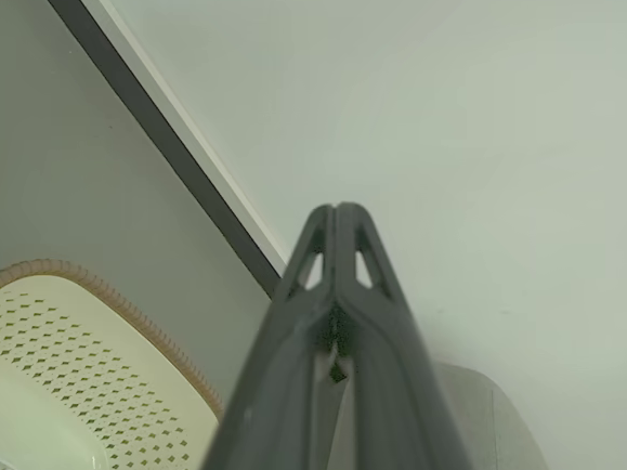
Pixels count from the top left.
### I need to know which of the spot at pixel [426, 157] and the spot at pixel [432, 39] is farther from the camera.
the spot at pixel [426, 157]

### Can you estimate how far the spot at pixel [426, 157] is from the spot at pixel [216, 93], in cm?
29.2 centimeters

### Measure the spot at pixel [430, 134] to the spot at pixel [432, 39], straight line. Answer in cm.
12.5 centimeters

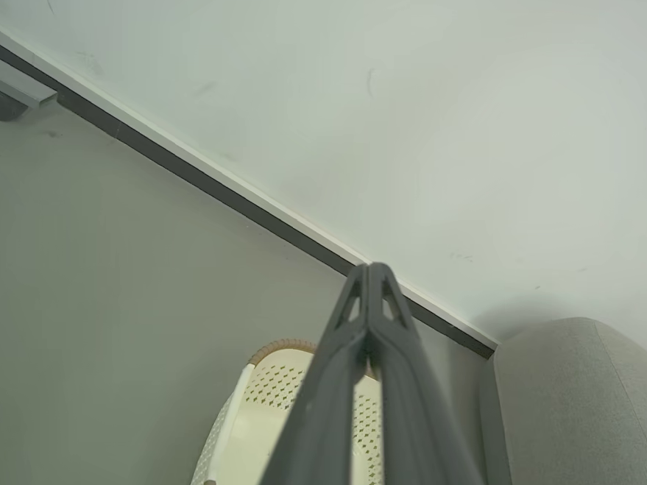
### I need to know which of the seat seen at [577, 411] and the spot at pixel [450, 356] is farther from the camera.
the spot at pixel [450, 356]

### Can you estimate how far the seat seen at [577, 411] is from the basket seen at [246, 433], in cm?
55.0 centimeters

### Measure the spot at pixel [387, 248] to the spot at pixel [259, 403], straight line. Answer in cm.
40.9 centimeters

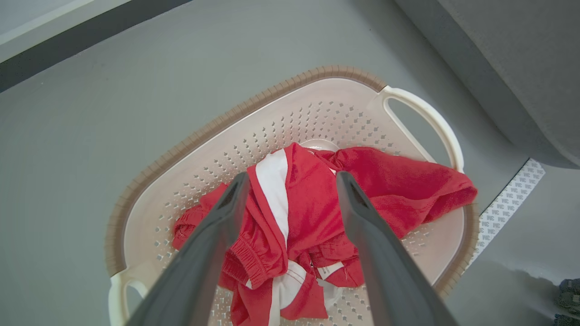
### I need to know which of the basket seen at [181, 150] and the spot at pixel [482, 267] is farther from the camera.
the spot at pixel [482, 267]

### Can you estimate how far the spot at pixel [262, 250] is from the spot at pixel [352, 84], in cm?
19.0 centimeters

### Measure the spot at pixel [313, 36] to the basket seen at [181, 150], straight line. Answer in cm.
36.8 centimeters

